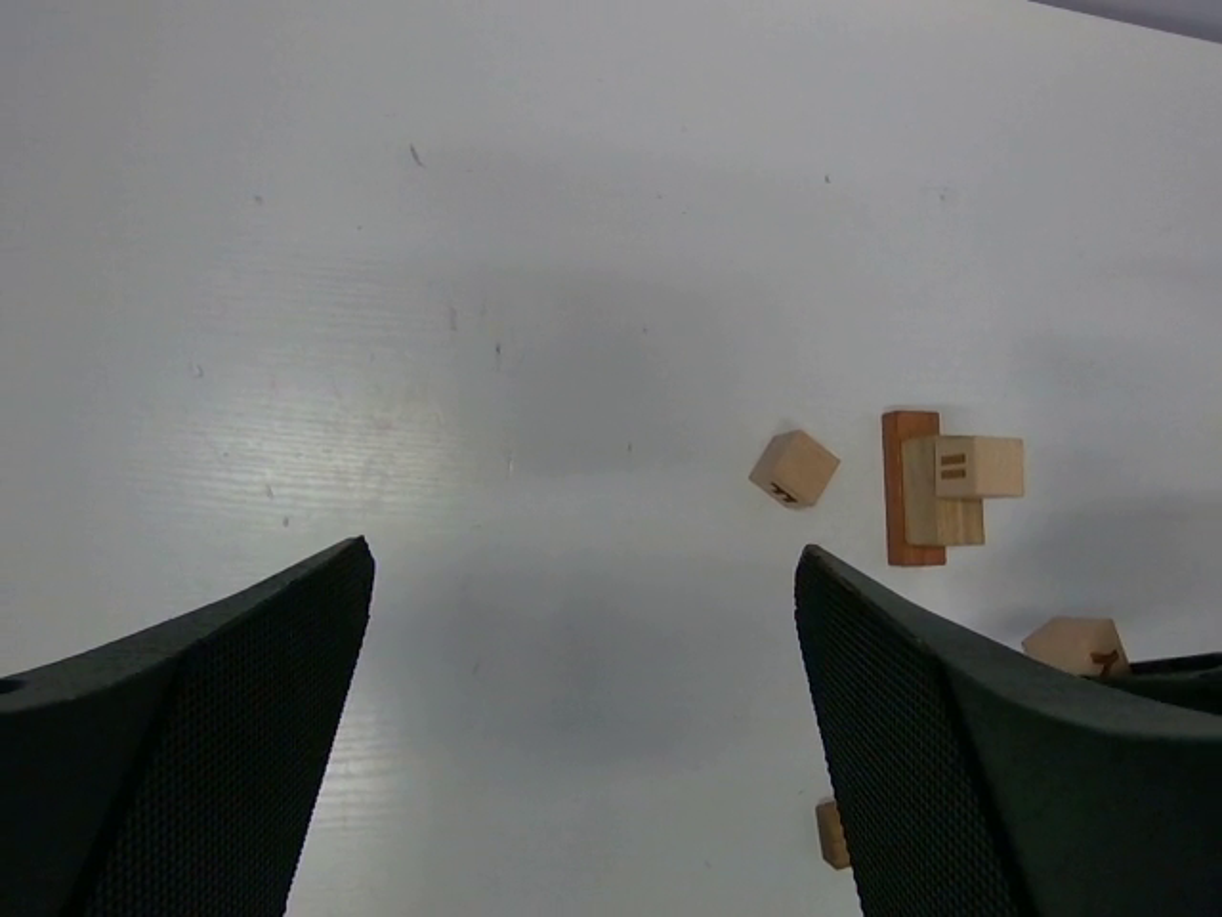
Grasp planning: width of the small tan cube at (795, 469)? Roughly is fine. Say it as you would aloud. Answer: Thirty-six millimetres
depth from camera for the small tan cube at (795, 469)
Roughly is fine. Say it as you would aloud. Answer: Three hundred ninety-three millimetres
